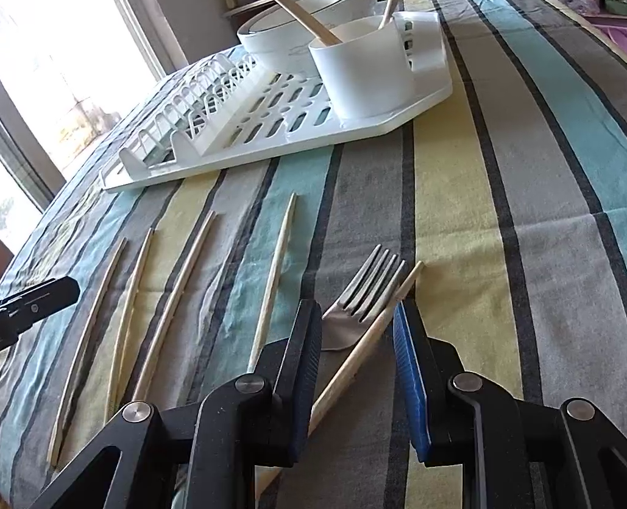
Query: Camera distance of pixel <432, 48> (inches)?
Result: Maybe 11.8 inches.
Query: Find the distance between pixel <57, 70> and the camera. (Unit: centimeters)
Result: 245.1 centimeters or so.
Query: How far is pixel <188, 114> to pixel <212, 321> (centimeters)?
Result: approx 30.9 centimeters
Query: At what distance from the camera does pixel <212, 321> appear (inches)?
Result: 8.0 inches, roughly.
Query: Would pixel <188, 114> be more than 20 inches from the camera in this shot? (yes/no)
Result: No.
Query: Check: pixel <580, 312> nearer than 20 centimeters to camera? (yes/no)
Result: Yes.
